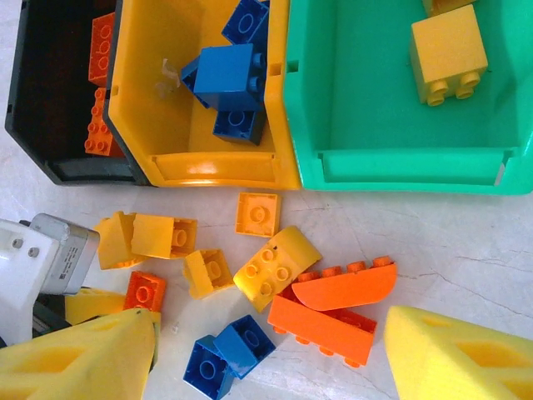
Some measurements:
Query: With respect to the gripper's fingertips, which is farther: the green container @ column 400, row 167 or the yellow lego @ column 449, row 53?
Result: The yellow lego.
Query: Hey, quick one: is the black container @ column 62, row 171 or the yellow container @ column 209, row 171 farther from the gripper's fingertips?
Result: The black container.
